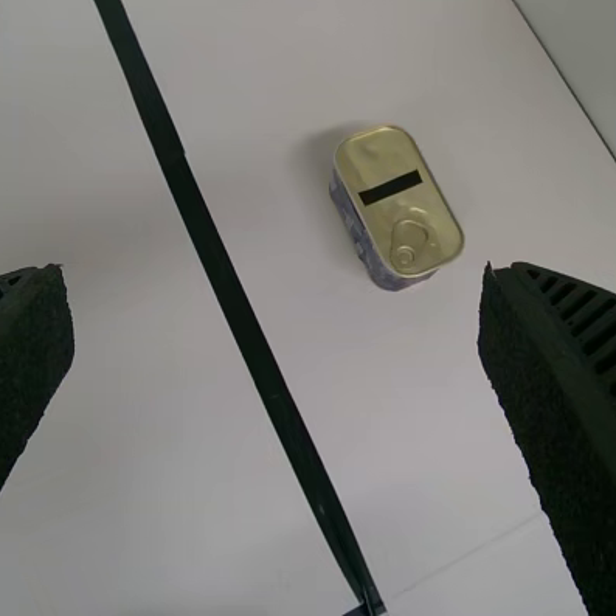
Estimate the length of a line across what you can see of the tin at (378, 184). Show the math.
Real size ≈ 10.4 cm
Edge pixels: (352, 134), (428, 276)
Apparent size = √((428 − 352)² + (276 − 134)²) = 161 px
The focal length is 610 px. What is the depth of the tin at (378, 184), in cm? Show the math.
Distance from the camera = focal length × real size ÷ apparent size = 610 × 10.4 ÷ 161 = 39.4 cm
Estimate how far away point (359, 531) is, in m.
0.362
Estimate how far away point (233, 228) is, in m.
0.414
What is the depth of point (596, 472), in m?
0.069
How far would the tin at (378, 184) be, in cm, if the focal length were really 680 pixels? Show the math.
Distance from the camera = focal length × real size ÷ apparent size = 680 × 10.4 ÷ 161 = 43.9 cm
